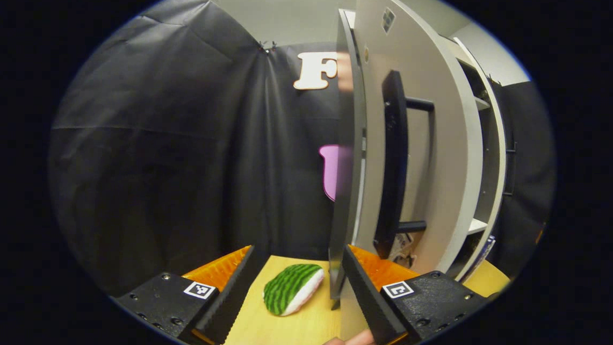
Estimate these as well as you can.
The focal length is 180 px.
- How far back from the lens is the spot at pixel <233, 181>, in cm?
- 65.8cm
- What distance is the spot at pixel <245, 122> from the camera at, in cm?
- 73.4cm
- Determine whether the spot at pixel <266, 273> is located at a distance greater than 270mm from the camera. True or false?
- true
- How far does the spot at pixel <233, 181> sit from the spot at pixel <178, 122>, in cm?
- 38.1cm
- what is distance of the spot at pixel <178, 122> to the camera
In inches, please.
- 12.9in
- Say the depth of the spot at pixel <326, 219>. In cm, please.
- 84.7cm
